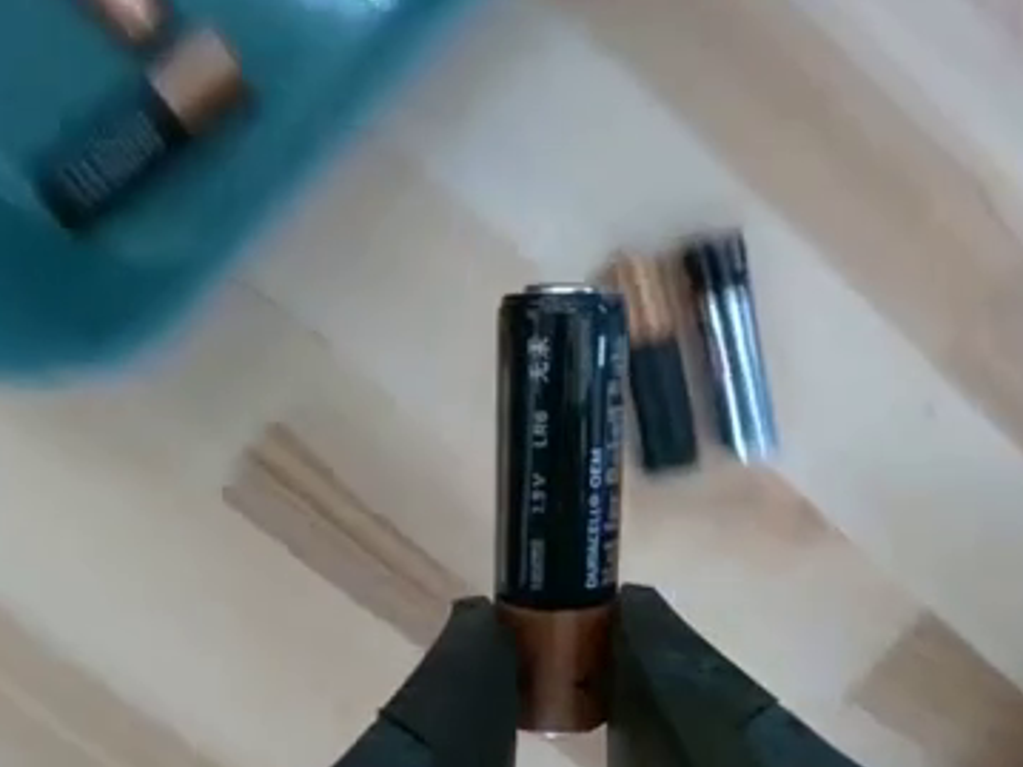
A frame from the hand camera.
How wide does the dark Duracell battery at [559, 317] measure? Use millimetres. roughly 13mm
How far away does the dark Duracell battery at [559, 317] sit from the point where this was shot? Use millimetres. roughly 96mm
